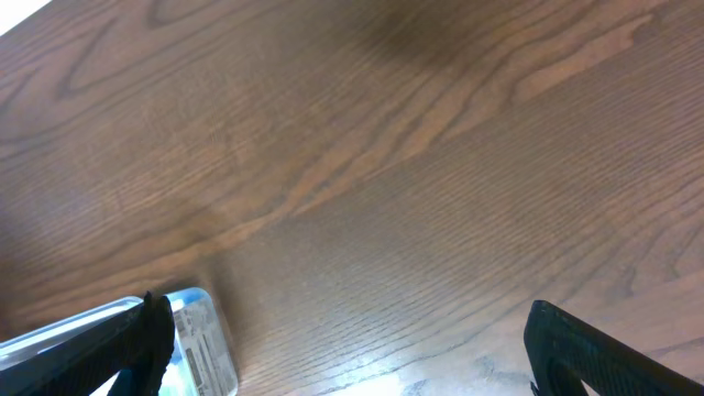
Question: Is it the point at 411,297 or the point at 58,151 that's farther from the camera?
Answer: the point at 58,151

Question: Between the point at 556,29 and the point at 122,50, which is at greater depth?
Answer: the point at 122,50

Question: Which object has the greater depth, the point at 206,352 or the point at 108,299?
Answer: the point at 108,299

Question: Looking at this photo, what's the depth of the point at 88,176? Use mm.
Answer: 385 millimeters

